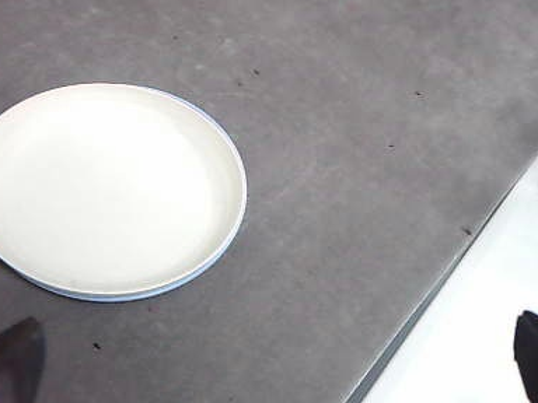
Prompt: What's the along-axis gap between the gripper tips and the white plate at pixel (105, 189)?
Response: around 36.5 cm

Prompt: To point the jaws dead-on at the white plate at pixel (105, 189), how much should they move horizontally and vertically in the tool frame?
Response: 14.1 cm left, then 11.3 cm down

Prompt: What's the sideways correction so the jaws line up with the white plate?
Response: 14.1 cm left

